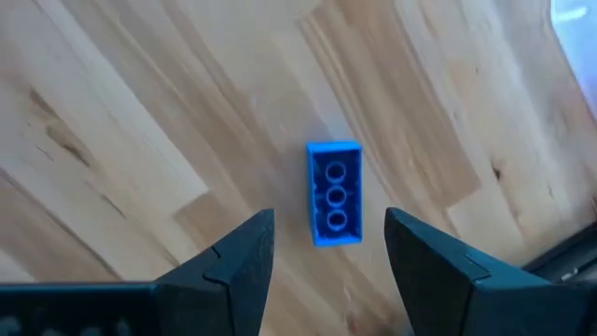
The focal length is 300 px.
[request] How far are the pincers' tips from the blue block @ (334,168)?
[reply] The Euclidean distance from the gripper fingertips to the blue block @ (334,168) is 86 mm.
